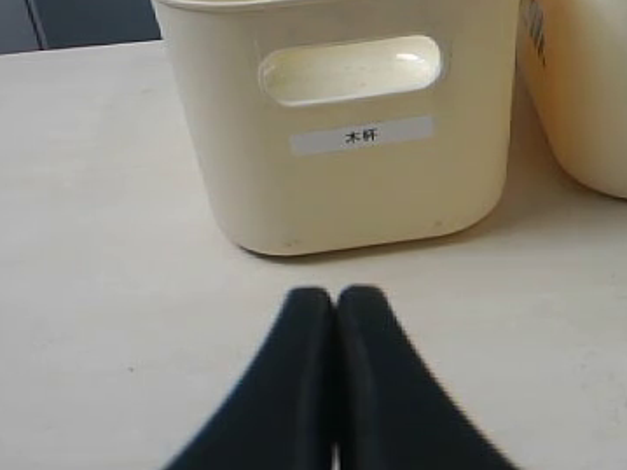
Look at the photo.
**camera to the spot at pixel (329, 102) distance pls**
approx. 40.5 centimetres

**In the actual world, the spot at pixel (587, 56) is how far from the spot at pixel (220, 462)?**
approx. 40.1 centimetres

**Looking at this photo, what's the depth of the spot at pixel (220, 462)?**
approx. 7.9 centimetres

